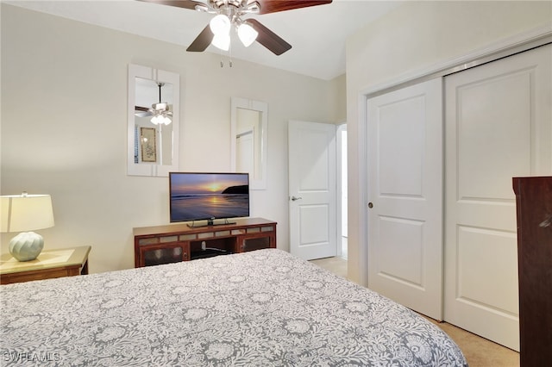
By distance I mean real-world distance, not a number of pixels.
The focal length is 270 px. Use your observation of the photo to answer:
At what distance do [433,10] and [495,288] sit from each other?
2.19 metres

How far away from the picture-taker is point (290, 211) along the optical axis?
3783 millimetres

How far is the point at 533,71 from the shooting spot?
1753 mm

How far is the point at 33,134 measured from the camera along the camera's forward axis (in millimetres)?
2484

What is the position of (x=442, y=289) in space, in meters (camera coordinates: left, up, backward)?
(-1.36, -0.87, -2.24)

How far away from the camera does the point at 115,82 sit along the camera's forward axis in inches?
110

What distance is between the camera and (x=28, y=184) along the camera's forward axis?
8.07 feet

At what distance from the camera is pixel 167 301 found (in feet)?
3.72

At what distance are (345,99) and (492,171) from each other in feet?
8.07

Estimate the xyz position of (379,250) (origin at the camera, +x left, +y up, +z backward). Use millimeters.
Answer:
(-1039, -668, -2736)

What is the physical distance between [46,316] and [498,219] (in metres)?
2.58

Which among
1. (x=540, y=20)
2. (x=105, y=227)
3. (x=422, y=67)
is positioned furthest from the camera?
(x=105, y=227)

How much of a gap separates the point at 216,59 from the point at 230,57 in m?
0.19

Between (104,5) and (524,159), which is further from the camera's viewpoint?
(104,5)

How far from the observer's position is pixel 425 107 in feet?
7.64

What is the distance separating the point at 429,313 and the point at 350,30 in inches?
110

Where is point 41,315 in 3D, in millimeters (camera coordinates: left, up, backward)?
(867, -490, -1014)

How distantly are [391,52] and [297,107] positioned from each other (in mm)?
1593

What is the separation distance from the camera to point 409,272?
8.11ft

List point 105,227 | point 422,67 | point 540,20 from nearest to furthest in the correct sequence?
point 540,20 < point 422,67 < point 105,227

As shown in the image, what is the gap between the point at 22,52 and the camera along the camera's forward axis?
2.45 m

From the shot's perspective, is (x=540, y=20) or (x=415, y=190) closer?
(x=540, y=20)

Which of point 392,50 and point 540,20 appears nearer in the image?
point 540,20
